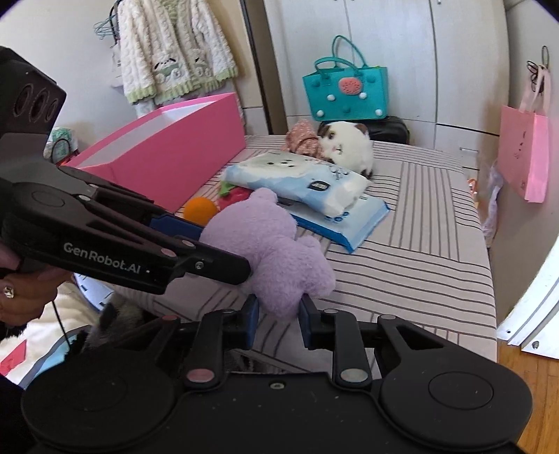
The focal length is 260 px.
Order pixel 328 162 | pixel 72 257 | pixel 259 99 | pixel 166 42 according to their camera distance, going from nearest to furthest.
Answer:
pixel 72 257
pixel 328 162
pixel 166 42
pixel 259 99

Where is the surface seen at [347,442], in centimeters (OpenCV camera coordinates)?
(1.3, 3.7, 3.6)

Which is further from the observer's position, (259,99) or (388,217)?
(259,99)

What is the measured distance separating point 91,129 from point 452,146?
1936 millimetres

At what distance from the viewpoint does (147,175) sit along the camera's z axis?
27.7cm

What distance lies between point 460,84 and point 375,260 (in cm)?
105.5

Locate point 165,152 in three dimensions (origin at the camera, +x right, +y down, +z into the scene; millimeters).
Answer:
(-140, -113, 294)

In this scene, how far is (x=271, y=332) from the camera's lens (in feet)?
0.60

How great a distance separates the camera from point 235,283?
0.508 ft

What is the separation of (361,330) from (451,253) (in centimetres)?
18.2

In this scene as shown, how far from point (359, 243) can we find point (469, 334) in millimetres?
129

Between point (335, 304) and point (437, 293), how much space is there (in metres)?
0.09

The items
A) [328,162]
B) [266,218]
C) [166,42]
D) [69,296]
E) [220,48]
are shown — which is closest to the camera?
[266,218]

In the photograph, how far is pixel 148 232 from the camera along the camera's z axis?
0.370ft

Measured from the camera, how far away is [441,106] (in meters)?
0.82

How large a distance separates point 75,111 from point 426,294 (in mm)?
1750

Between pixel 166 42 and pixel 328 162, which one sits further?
pixel 166 42

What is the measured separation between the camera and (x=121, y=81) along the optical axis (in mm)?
1139

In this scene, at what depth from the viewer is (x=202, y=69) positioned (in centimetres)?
100.5

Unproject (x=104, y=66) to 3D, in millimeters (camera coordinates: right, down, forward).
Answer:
(-1056, -1083, 1061)

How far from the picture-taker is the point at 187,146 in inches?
12.86

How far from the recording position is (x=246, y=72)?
1160 mm

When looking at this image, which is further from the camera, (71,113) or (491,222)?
(71,113)
